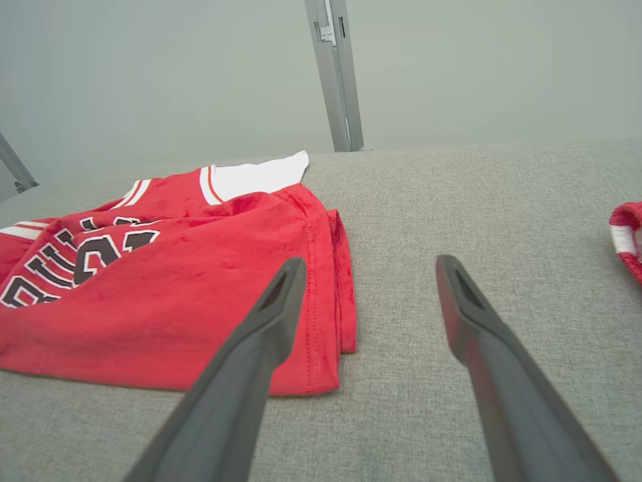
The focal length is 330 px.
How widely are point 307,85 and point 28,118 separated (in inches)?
31.68

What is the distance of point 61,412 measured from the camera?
210 mm

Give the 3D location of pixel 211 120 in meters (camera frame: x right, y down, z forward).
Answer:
(-0.258, -0.286, 0.812)

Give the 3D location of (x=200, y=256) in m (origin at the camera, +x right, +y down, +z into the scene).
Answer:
(-0.080, 0.011, 0.230)

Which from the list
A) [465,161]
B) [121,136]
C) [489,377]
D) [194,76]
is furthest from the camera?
[121,136]

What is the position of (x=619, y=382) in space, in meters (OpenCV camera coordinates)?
(0.149, 0.071, 0.146)

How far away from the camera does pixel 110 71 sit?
0.802 meters

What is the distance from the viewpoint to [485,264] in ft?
0.724

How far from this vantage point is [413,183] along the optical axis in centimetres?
32.6

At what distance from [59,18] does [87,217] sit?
73.8 centimetres

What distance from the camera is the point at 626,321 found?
167 mm

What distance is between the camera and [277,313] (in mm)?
85

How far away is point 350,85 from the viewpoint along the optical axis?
693mm

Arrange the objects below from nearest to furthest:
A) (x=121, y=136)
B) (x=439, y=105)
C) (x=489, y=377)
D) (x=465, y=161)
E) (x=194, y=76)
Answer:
(x=489, y=377), (x=465, y=161), (x=439, y=105), (x=194, y=76), (x=121, y=136)

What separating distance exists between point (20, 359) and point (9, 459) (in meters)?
0.062

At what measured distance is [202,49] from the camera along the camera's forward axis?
0.717 m

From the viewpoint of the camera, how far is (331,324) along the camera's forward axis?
18.8 centimetres

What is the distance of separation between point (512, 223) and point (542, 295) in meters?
0.076

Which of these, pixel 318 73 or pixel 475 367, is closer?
pixel 475 367

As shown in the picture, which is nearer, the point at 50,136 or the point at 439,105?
the point at 439,105

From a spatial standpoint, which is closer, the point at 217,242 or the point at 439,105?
the point at 217,242

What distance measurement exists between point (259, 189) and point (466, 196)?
218mm

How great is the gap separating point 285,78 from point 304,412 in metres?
0.693
